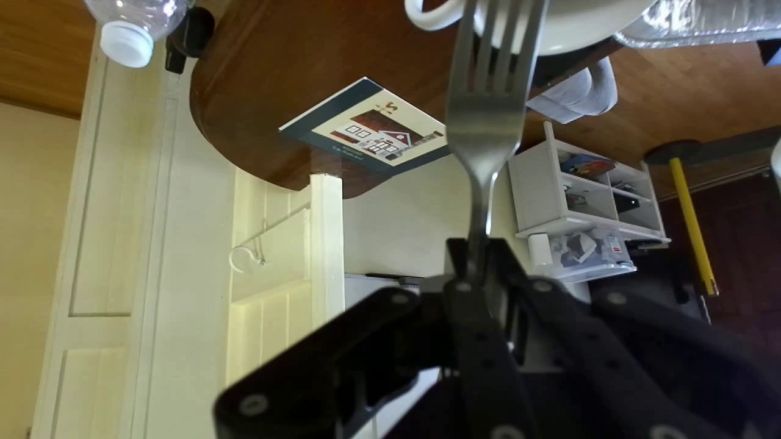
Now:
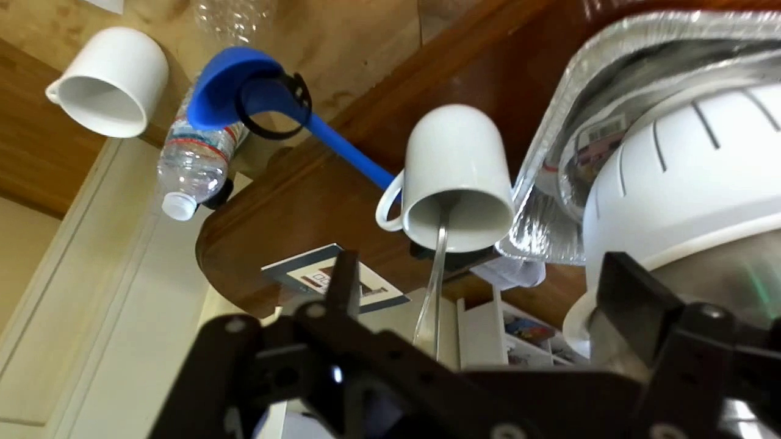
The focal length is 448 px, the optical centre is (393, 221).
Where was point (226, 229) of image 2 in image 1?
[217, 79]
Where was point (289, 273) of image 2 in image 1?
[315, 130]
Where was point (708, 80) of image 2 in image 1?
out of view
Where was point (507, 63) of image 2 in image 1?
out of view
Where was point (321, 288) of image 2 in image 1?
[359, 145]
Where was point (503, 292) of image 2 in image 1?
[556, 130]
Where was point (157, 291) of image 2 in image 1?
[197, 178]
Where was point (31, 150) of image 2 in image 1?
[27, 48]
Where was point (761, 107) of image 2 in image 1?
out of view
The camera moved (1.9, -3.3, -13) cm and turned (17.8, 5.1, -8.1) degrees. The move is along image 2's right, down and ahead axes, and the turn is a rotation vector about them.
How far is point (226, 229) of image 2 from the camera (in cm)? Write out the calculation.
Match in image 1: (217, 79)
Lens distortion: small
Without the rotation = (217, 79) rotated by (-17.8, -5.1, 8.1) degrees = (193, 194)
Disparity in y = 194 - 229 = -35 px
Pixels from centre = 194 - 221 = -27 px
Depth = (focal length · move down - pixels from centre · move ahead) / disparity = (448 · (-3.3) - (-27) · (-13)) / (-35) = (-1478.4 - 351) / (-35) = -1829.4 / (-35) = 52.3 cm
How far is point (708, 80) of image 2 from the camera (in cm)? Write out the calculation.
Match in image 1: out of view, so can't triangulate
Depth by eye ≈ 29.7 cm
